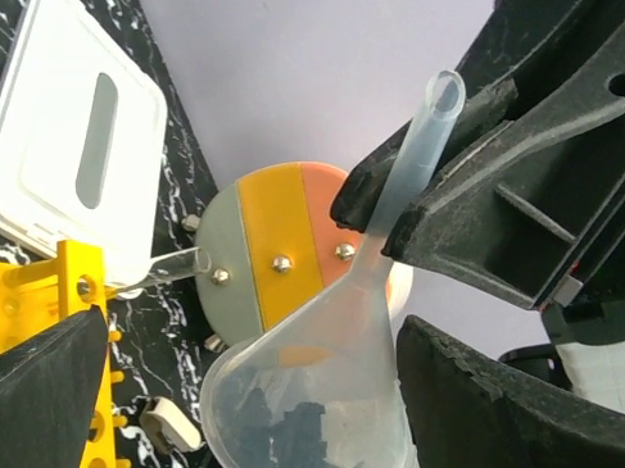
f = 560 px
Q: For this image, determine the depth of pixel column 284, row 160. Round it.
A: Looks like 0.82m.
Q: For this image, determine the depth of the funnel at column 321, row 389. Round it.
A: Looks like 0.14m.
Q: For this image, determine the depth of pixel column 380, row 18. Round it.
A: Looks like 0.72m.
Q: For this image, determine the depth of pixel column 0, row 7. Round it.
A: Looks like 0.49m.
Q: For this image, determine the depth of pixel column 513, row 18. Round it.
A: Looks like 0.16m.
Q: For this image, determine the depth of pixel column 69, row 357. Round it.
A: Looks like 0.11m.
